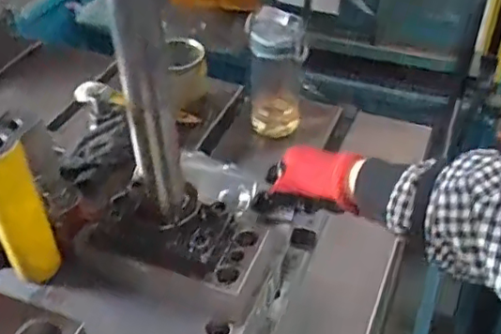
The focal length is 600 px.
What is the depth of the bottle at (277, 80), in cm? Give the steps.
Opposite edges: (274, 7), (281, 138)
True span ≈ 18.5 cm
Span in pixels = √((281 - 274)² + (138 - 7)²) = 131 px
Depth = focal length × true span / span in pixels = 600 × 18.5 / 131 = 84.7 cm
